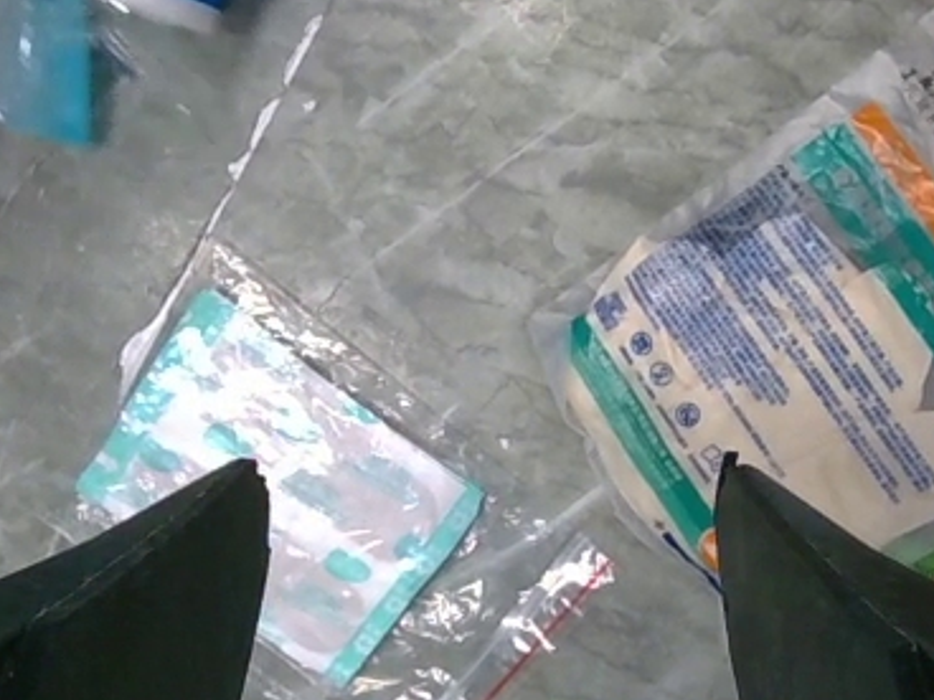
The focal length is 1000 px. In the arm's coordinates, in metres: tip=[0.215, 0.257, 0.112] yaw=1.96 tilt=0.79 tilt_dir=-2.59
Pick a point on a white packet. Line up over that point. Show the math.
White packet: pixel (836, 353)
Going straight down, the gripper lands at: (569, 399)
Error right in the picture ~ 0.060 m
Error up in the picture ~ 0.013 m
Picture right, in the arm's axes = (cos(yaw), sin(yaw)) = (cos(1.96), sin(1.96)) = (-0.379, 0.925)
Picture up, in the arm's axes = (-sin(yaw), cos(yaw)) = (-0.925, -0.379)
Move = error right * picture right + error up * picture up = 0.060 * (-0.379, 0.925) + 0.013 * (-0.925, -0.379) = (-0.035, 0.051) m
New position = tip + move = (0.215, 0.257) + (-0.035, 0.051) = (0.180, 0.308) m
Length of the move = sqrt((-0.035)**2 + 0.051**2) = 0.062 m
Lined up to begin with (within 0.02 m)? 0.062 >= 0.02, so no
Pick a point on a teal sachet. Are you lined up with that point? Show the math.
Teal sachet: pixel (288, 511)
Going straight down, the gripper lands at: (569, 399)
Error right in the picture ~ -0.072 m
Error up in the picture ~ -0.030 m
Picture right, in the arm's axes = (cos(yaw), sin(yaw)) = (cos(1.96), sin(1.96)) = (-0.379, 0.925)
Picture up, in the arm's axes = (-sin(yaw), cos(yaw)) = (-0.925, -0.379)
Move = error right * picture right + error up * picture up = -0.072 * (-0.379, 0.925) + (-0.030) * (-0.925, -0.379) = (0.055, -0.055) m
New position = tip + move = (0.215, 0.257) + (0.055, -0.055) = (0.270, 0.202) m
Length of the move = sqrt(0.055**2 + (-0.055)**2) = 0.078 m
Lined up (within 0.02 m)? 0.078 >= 0.02, so no
